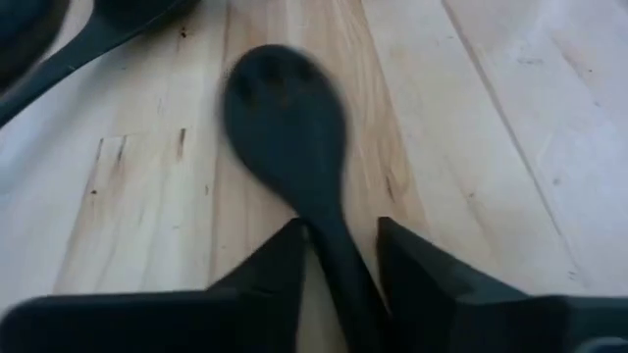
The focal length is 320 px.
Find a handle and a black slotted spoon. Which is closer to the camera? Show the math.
Handle: pixel (363, 314), depth ≈ 8.8 cm
Black slotted spoon: pixel (282, 106), depth ≈ 12.4 cm
Compare the depths: 8.8 < 12.4
Closer: handle
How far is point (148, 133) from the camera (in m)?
0.129
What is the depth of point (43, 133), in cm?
13.1
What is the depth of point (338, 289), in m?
0.091
